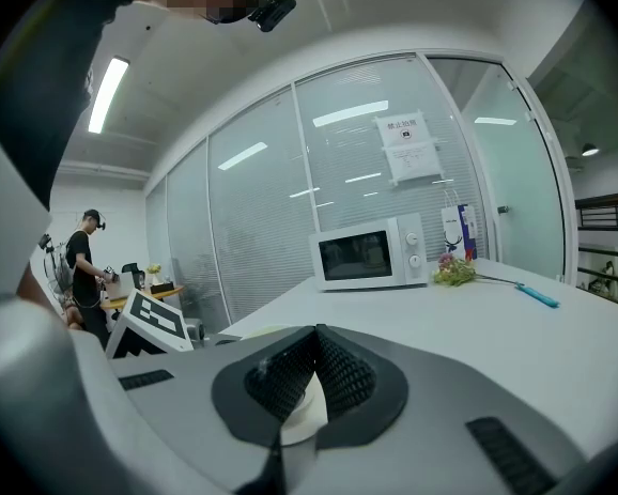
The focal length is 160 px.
I need to know if the surface at (x=246, y=184) is closer than 2.9 feet to the camera. Answer: Nope
camera to the surface at (x=191, y=297) distance pls Answer: 5.8 feet
Find the distance between the surface at (x=296, y=132) and the camera. Answer: 3.5 feet
What is the Euclidean distance between the surface at (x=401, y=172) and the surface at (x=246, y=184)? Answer: 3.8 feet
